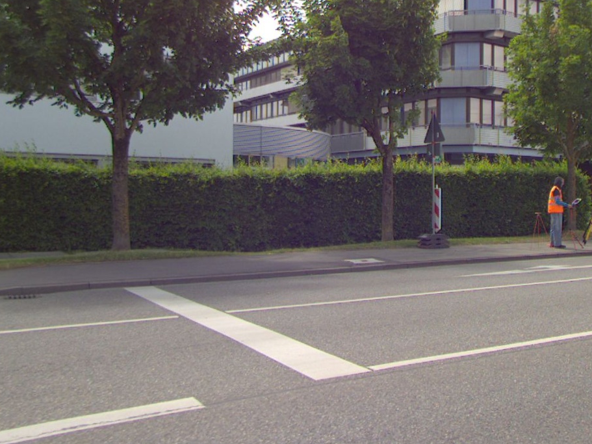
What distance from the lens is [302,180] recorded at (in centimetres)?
1919

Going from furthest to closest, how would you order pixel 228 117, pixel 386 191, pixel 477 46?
pixel 477 46
pixel 228 117
pixel 386 191

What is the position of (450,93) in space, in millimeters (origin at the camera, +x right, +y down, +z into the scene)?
(10010, -7956, 40628)

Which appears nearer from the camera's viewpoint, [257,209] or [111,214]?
[111,214]

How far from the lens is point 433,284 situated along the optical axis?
29.6ft

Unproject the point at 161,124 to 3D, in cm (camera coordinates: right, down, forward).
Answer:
(-535, -373, 2541)

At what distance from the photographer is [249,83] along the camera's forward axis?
234ft

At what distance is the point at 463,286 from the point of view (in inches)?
350

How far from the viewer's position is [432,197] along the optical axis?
55.3ft

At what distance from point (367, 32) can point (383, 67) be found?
3.26ft

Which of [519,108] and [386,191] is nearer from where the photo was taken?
[386,191]

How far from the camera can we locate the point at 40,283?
380 inches

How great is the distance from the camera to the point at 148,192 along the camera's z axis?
59.1 ft

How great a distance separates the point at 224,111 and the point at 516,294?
20120 mm

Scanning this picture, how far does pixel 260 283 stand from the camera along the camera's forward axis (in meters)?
9.40

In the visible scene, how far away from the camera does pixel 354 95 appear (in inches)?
683

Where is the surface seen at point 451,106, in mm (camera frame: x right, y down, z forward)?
(10031, -7174, 40686)

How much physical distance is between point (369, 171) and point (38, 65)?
10366 mm

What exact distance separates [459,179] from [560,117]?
150 inches

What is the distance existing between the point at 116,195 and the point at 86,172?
3.19 metres

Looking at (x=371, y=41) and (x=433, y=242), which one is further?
(x=371, y=41)

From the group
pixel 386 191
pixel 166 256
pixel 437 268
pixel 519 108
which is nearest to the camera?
pixel 437 268

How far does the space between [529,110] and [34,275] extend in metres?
15.8
